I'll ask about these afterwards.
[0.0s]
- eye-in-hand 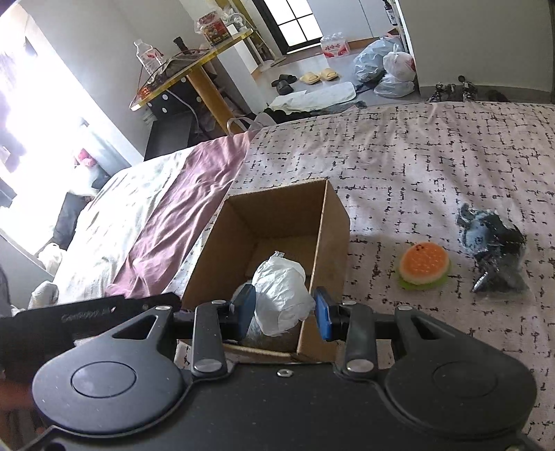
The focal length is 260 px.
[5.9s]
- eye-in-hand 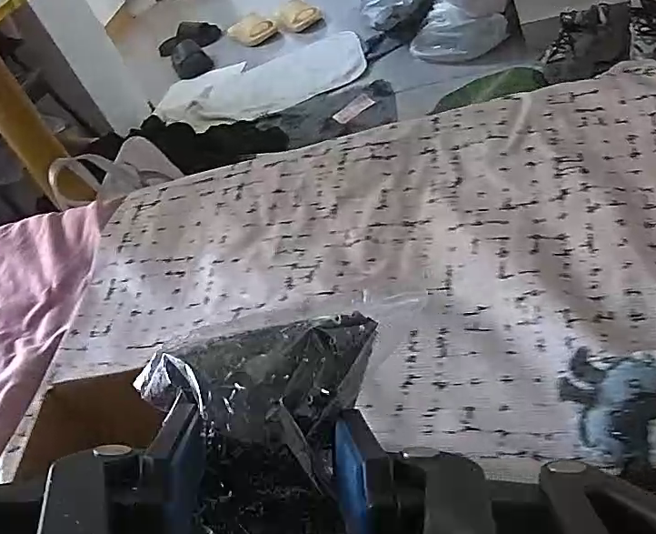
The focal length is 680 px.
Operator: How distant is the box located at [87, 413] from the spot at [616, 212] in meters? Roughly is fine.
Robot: Around 0.37 m.
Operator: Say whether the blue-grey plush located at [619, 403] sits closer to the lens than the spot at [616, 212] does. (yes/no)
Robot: Yes.
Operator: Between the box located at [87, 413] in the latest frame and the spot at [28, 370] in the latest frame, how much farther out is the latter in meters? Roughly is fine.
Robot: By about 0.19 m.
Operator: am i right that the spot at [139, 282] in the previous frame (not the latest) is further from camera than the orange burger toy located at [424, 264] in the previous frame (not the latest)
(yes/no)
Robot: Yes.
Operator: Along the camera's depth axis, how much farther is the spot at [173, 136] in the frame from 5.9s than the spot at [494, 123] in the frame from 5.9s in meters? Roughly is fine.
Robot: The gap is 0.92 m.
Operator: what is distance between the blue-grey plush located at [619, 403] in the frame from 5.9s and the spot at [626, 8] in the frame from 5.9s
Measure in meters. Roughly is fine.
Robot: Roughly 1.23 m.
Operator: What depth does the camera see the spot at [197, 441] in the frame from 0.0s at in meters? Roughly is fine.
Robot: Roughly 0.03 m from the viewpoint.
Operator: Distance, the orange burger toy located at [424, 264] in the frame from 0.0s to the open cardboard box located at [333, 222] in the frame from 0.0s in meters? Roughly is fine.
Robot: Just about 0.11 m.
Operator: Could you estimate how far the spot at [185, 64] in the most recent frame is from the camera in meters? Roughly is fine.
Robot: The camera is 2.06 m from the spot at [185, 64] in the most recent frame.
